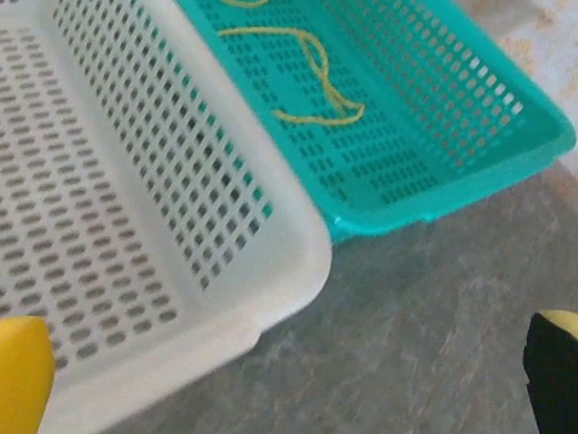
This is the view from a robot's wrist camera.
If the photo were rotated a quarter turn counterclockwise, would the white basket near column 49, row 154 end up nearer the top or bottom?
bottom
Relative to the white basket near column 49, row 154, is steering to the left a move toward or away from it?
toward
Turning the image 90 degrees counterclockwise, in which half would the teal basket near column 457, row 125 land, bottom or top?
top
